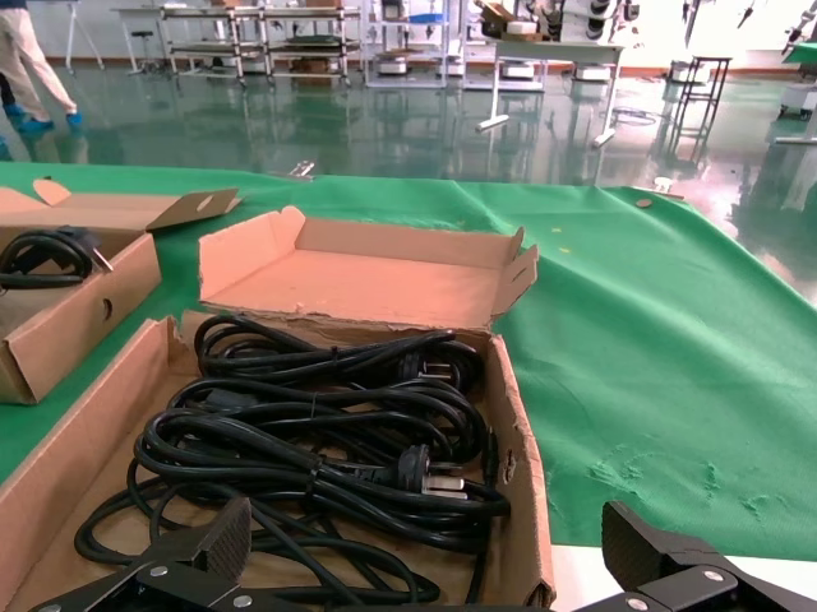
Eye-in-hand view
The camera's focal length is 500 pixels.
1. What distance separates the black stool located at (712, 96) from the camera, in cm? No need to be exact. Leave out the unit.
390
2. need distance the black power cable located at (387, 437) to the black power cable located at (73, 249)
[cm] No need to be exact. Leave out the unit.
27
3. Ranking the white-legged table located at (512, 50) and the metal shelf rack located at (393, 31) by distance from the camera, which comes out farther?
metal shelf rack
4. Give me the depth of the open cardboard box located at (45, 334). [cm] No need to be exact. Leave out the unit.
34
